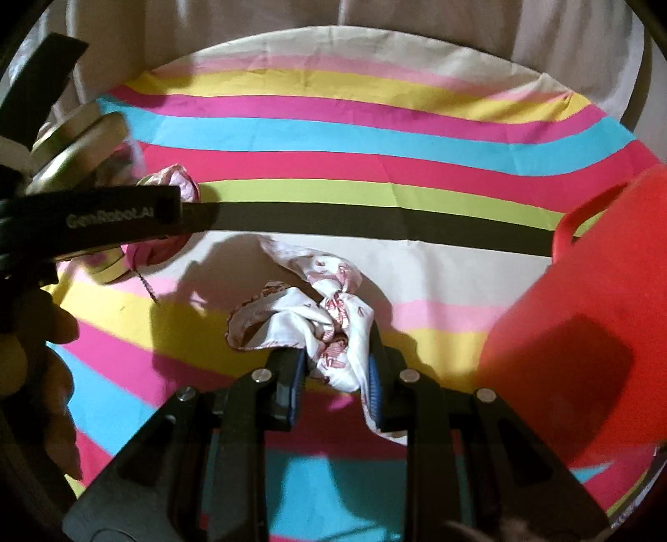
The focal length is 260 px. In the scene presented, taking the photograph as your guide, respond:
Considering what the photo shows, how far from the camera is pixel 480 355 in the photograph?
6.10 inches

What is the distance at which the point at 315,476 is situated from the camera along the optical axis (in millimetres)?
115

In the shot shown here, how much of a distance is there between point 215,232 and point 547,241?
1.191 ft

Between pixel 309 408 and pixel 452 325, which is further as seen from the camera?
pixel 452 325

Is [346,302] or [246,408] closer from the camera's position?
[246,408]

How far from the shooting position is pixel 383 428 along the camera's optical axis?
65 mm

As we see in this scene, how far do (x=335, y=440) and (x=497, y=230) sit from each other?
0.244 m

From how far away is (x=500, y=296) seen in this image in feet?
0.608

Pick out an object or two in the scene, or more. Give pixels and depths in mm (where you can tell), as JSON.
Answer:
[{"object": "striped cloth", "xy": [354, 138], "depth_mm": 333}, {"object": "red basket", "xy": [584, 333]}]

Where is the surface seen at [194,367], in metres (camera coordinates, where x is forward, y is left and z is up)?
(0.156, 0.104, -0.079)

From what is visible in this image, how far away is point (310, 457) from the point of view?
0.123 meters

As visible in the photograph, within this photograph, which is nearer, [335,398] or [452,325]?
[335,398]

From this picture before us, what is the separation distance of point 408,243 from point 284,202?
132mm

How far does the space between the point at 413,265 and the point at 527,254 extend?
0.135m

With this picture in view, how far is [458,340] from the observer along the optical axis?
164 millimetres

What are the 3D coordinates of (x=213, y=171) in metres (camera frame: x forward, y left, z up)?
(0.307, 0.167, 0.121)

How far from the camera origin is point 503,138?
1.038ft

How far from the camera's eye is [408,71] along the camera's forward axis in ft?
0.982
